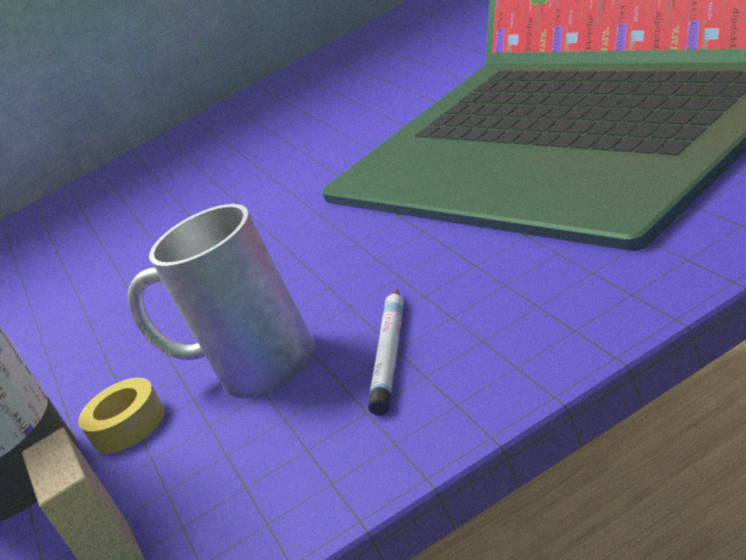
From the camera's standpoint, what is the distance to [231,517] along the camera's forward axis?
1.972ft

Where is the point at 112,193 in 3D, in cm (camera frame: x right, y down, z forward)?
(-27.0, -8.9, 114.5)

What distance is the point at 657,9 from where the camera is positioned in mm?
853

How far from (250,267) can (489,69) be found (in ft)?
1.34

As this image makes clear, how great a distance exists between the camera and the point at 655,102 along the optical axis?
0.80m

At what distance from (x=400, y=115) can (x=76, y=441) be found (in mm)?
439

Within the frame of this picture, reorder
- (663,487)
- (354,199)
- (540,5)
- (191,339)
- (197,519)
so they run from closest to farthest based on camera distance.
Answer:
(197,519) → (191,339) → (354,199) → (540,5) → (663,487)

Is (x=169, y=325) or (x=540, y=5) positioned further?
(x=540, y=5)

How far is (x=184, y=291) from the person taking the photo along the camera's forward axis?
0.66m

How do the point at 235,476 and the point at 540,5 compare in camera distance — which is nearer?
the point at 235,476

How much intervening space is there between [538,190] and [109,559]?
0.37 meters

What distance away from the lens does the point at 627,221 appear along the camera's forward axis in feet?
2.22

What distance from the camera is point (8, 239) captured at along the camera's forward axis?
1151 mm

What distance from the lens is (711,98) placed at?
0.77 metres

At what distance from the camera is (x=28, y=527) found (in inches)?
26.46

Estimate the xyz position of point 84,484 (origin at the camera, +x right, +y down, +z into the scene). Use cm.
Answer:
(-14.4, 10.2, 55.0)

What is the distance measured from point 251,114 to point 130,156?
5.98 inches

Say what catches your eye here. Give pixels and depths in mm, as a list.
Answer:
- laptop [573, 123]: 822 mm
